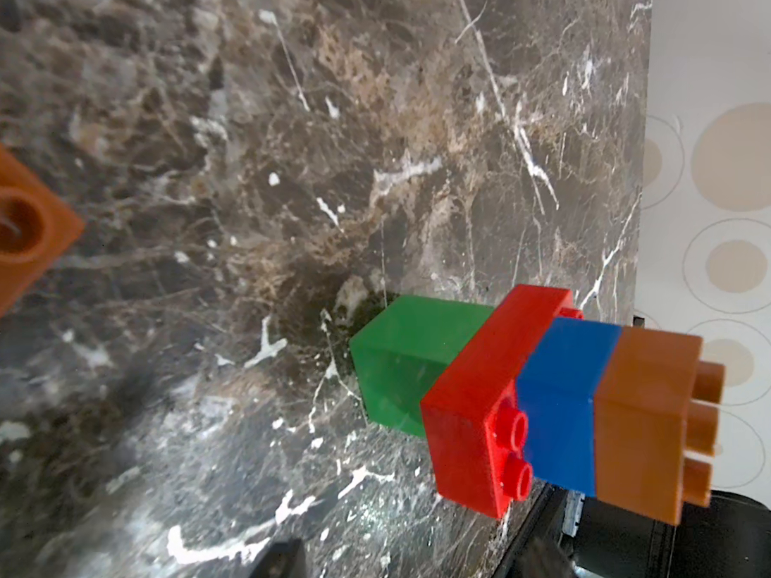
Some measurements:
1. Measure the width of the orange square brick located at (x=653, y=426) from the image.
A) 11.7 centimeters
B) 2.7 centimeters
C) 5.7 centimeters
B
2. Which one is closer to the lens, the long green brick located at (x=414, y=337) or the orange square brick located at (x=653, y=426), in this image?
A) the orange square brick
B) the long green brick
A
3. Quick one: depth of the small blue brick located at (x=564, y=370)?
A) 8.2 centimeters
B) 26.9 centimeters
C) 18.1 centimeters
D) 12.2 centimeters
D
